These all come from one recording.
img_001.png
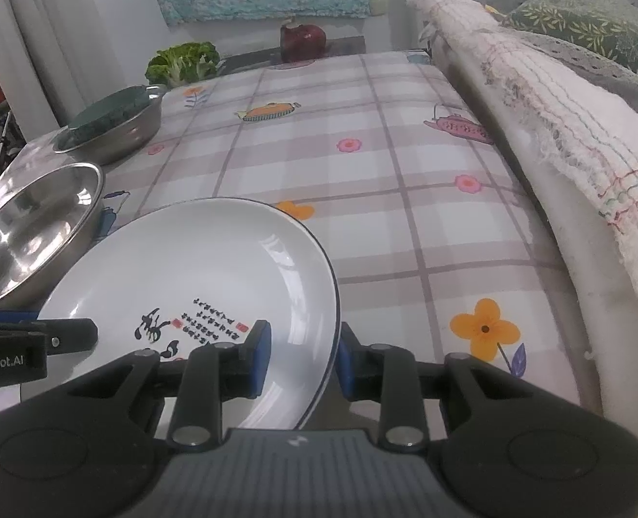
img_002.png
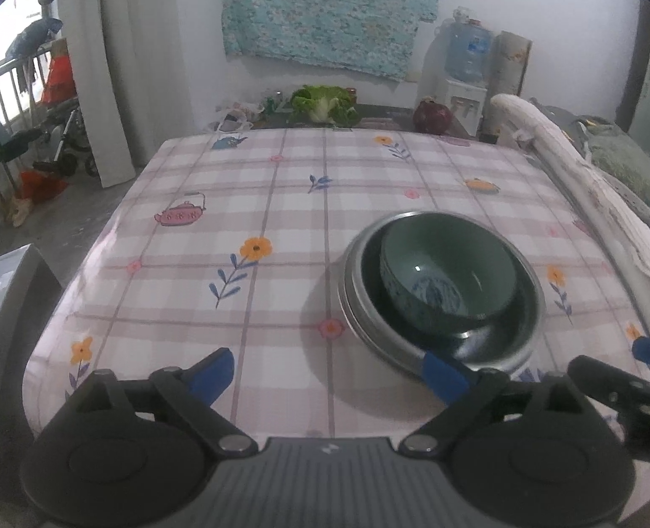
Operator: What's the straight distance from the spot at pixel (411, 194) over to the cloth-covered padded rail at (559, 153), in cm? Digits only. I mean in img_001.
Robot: 11.4
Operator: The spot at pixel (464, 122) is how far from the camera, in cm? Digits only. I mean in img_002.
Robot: 181.5
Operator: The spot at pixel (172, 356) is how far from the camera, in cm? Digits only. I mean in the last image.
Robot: 24.8
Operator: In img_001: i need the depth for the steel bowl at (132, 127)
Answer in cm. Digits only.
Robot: 35.5
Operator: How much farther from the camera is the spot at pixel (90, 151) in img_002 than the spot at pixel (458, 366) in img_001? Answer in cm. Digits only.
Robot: 129.8
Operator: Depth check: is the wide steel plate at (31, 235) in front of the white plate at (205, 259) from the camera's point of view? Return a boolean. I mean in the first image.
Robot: false
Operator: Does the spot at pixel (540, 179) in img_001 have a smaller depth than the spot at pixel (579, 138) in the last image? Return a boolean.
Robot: true
